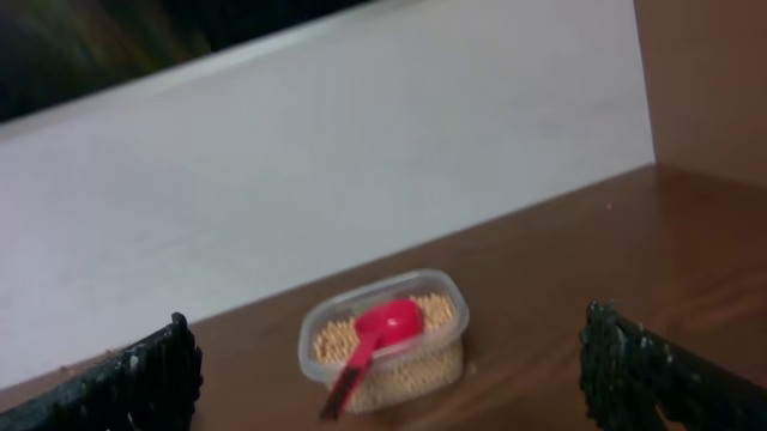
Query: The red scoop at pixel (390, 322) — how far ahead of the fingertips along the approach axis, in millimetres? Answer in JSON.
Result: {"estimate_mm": 209}
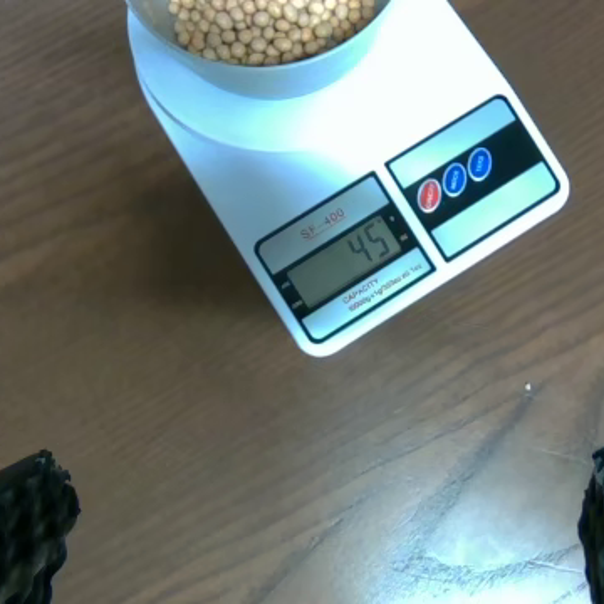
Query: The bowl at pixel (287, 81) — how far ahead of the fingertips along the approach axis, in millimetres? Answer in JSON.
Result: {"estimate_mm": 161}
